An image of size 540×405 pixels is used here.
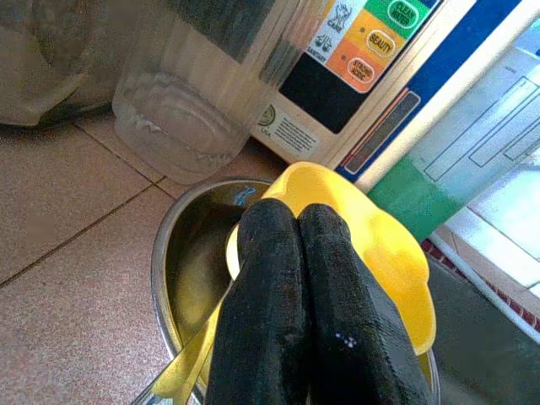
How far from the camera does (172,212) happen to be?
173 millimetres

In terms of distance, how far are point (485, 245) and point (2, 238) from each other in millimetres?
508

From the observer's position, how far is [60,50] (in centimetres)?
15.6

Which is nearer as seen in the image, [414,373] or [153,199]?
[414,373]

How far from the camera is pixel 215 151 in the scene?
24.3 cm

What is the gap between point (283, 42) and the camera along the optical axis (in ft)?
0.743

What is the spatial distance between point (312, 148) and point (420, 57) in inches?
3.63

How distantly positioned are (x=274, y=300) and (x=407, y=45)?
0.674ft

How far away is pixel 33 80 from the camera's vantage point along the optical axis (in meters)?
0.157

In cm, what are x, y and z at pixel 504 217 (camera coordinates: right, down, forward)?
(29.3, 1.8, 43.1)

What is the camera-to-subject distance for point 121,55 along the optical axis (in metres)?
0.188

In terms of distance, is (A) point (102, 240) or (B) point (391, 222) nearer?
(A) point (102, 240)

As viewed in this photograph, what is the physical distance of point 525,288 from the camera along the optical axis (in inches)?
17.09

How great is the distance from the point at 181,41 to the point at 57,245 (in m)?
0.149

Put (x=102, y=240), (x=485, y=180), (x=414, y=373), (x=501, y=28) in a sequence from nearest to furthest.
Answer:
1. (x=414, y=373)
2. (x=102, y=240)
3. (x=501, y=28)
4. (x=485, y=180)

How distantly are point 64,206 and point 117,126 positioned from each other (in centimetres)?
7.1

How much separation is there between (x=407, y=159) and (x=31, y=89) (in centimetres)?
22.9

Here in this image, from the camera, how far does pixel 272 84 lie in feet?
0.797

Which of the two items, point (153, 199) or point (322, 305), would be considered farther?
point (153, 199)

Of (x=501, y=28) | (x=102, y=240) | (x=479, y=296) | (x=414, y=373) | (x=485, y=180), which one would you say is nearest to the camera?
(x=414, y=373)

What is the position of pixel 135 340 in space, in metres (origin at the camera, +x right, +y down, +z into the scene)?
(-0.057, 0.057, 0.142)

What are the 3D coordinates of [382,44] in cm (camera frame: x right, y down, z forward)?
(6.9, -10.0, 21.3)

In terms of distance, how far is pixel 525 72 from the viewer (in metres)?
0.199
